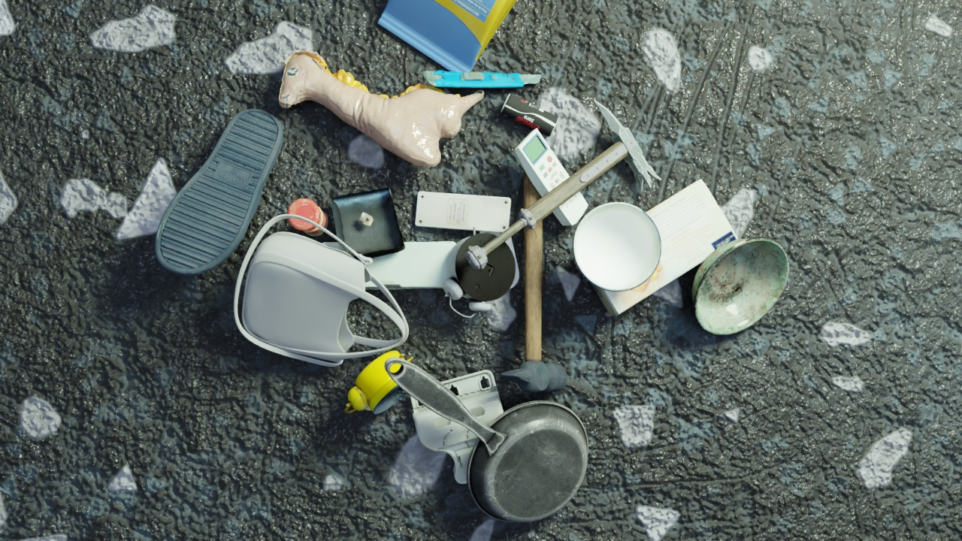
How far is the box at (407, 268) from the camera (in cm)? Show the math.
Opposite edges: (367, 266), (455, 265)
Actual span across the line of sight ≈ 12.5 cm
Span in the image = √((455 − 367)² + (266 − 265)²) = 88 px
Focal length ≈ 690 px
Depth = focal length × actual span ÷ span in the image = 690 × 12.5 ÷ 88 = 98.0 cm
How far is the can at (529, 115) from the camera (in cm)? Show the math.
Opposite edges: (504, 101), (555, 128)
Actual span across the line of sight ≈ 8.2 cm
Span in the image = √((555 − 504)² + (128 − 101)²) = 58 px
Depth = focal length × actual span ÷ span in the image = 690 × 8.2 ÷ 58 = 97.6 cm
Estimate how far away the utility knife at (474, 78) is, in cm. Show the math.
Opposite edges: (423, 78), (540, 81)
Actual span across the line of sight ≈ 16.8 cm
Span in the image = √((540 − 423)² + (81 − 78)²) = 117 px
Depth = focal length × actual span ÷ span in the image = 690 × 16.8 ÷ 117 = 99.1 cm
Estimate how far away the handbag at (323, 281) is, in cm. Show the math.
Opposite edges: (233, 320), (407, 321)
Actual span across the line of sight ≈ 23.1 cm
Span in the image = √((407 − 233)² + (321 − 320)²) = 174 px
Depth = focal length × actual span ÷ span in the image = 690 × 23.1 ÷ 174 = 91.6 cm
